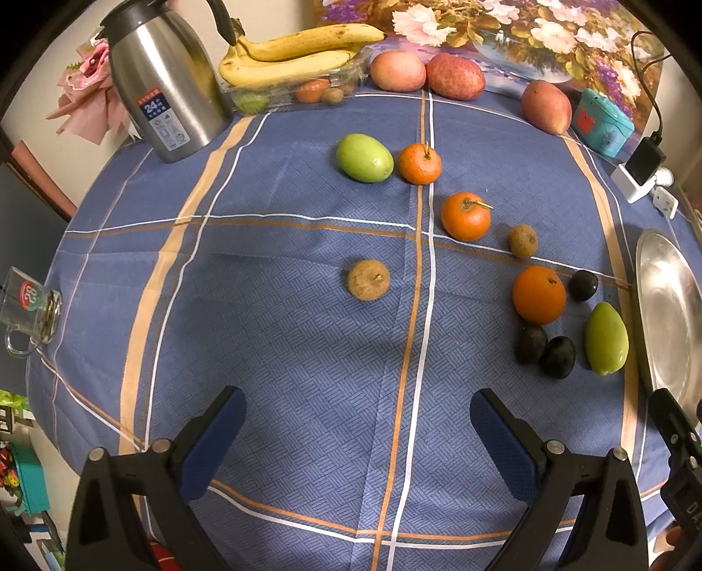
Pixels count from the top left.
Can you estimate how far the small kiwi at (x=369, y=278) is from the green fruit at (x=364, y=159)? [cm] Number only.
10.2

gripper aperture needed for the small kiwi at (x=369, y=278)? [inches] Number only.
1.0

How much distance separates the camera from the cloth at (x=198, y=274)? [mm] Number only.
196

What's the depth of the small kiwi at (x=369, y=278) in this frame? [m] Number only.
0.162

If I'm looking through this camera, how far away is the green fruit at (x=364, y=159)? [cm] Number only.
18.8

